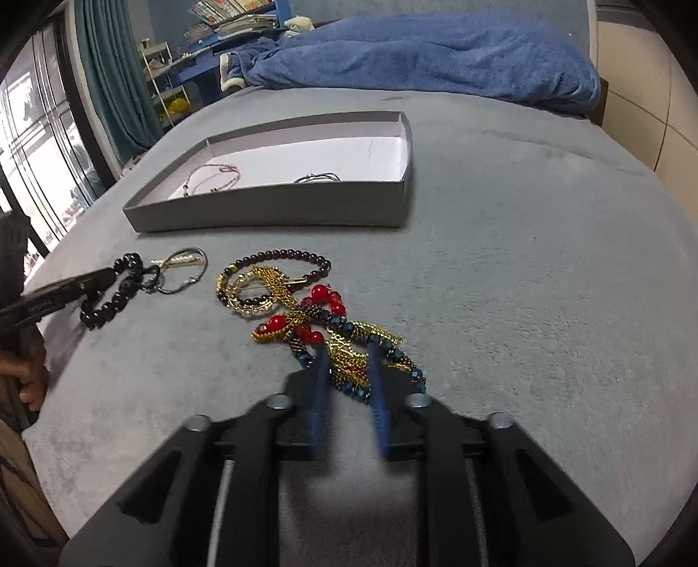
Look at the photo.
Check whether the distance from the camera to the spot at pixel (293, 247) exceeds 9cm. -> yes
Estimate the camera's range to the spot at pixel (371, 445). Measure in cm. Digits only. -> 9.6
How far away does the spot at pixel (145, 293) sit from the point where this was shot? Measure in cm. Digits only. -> 17.3
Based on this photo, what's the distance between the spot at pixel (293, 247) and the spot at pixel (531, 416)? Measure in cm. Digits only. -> 17.5
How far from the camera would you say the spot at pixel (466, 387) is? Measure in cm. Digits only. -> 10.6
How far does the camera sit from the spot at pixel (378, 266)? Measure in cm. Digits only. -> 16.1
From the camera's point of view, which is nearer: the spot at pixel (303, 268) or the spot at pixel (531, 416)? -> spot at pixel (531, 416)
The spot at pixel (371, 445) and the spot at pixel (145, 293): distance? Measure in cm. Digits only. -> 19.9
